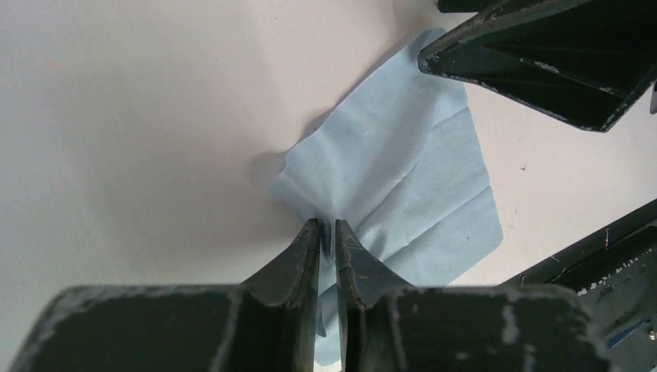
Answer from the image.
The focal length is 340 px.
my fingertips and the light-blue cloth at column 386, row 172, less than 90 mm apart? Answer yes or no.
yes
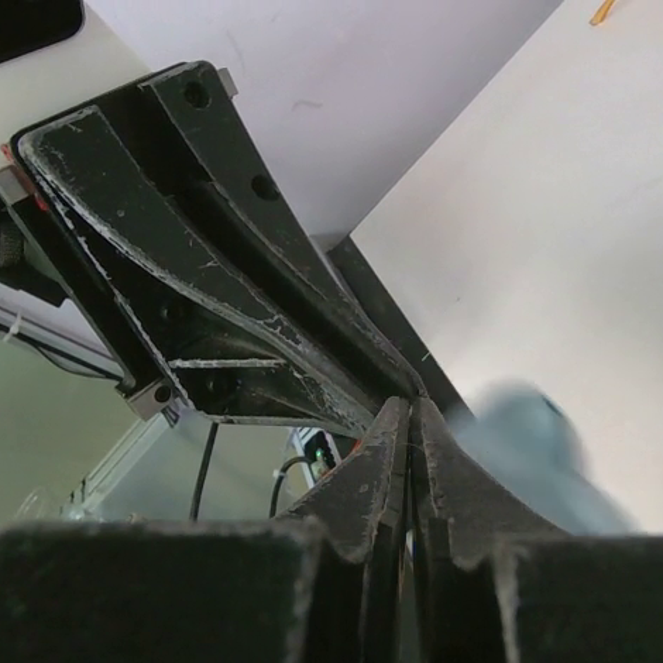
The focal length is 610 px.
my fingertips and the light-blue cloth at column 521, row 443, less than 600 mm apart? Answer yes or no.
yes
